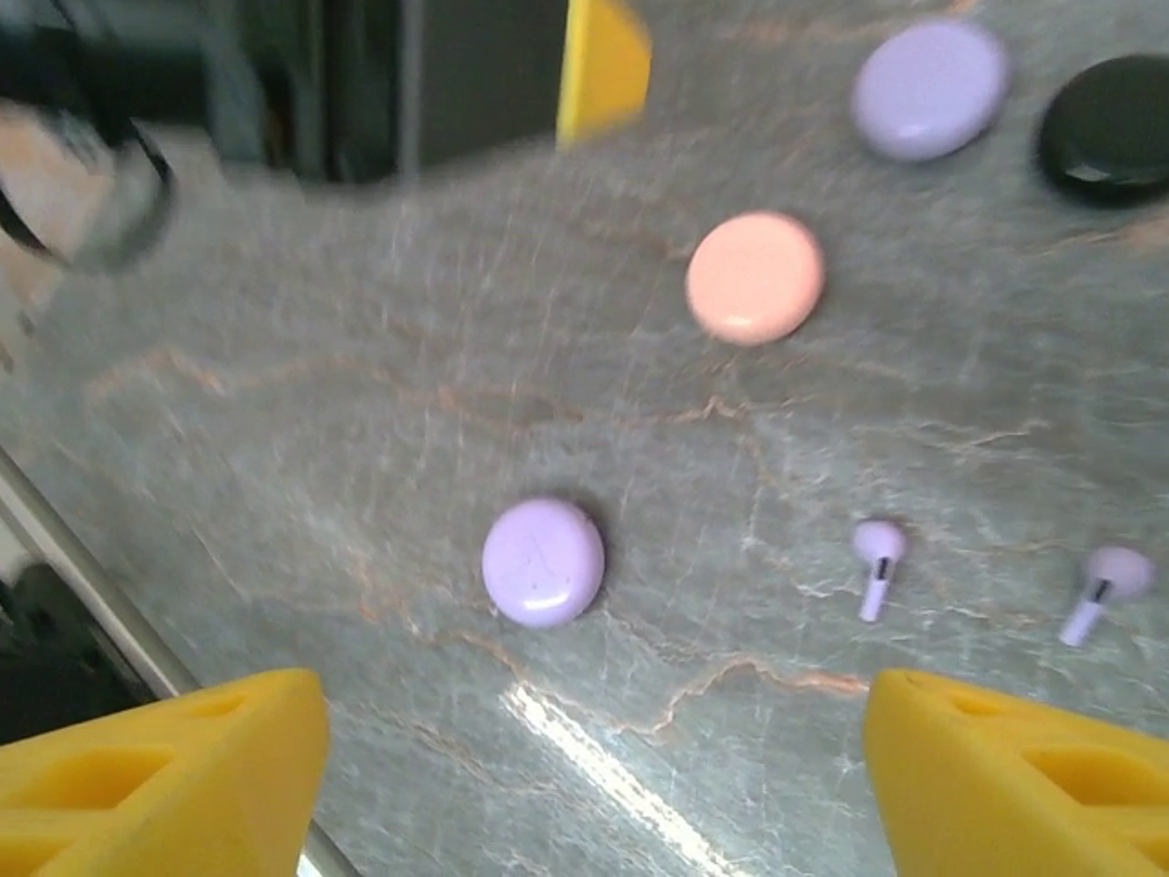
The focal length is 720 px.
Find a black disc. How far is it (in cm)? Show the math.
Location: (1102, 145)
Endpoints: (1103, 63), (1103, 203)
Size in the image = 203 − 63 = 140 px
True size ≈ 4.5 cm
Distance = focal length × true size / size in the image = 720 × 4.5 / 140 = 23.1 cm
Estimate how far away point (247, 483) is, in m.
0.366
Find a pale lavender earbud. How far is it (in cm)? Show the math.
Location: (879, 539)
Endpoints: (879, 521), (879, 611)
Size in the image = 611 − 521 = 90 px
True size ≈ 2.9 cm
Distance = focal length × true size / size in the image = 720 × 2.9 / 90 = 23.2 cm
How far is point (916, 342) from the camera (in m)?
0.250
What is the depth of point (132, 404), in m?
0.417
